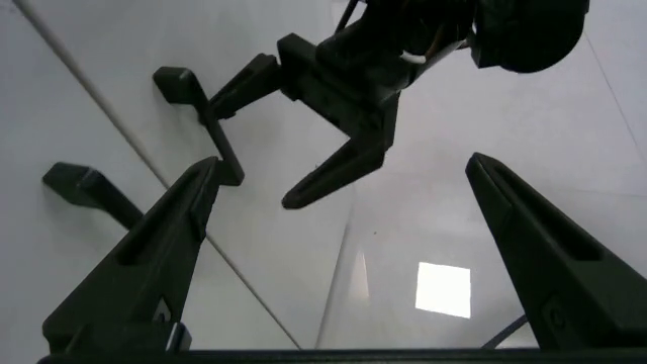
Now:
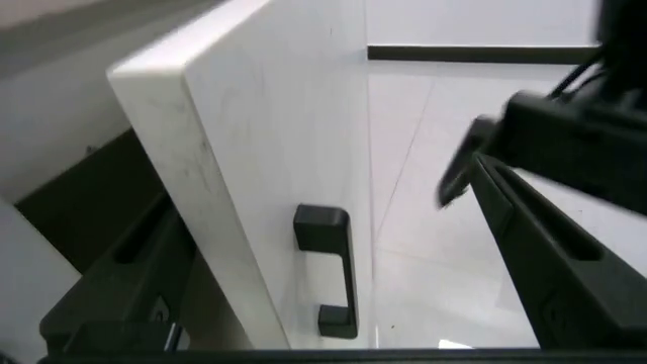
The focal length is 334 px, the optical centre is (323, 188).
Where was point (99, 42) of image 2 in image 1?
out of view
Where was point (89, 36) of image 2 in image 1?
out of view
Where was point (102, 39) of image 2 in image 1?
out of view
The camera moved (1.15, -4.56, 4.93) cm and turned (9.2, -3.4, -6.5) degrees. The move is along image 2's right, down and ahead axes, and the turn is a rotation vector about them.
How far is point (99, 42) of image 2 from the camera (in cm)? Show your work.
Same point in image 1: out of view, so can't triangulate
Estimated depth ≈ 15.5 cm
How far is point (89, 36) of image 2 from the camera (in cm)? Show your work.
Same point in image 1: out of view, so can't triangulate
Estimated depth ≈ 15.1 cm
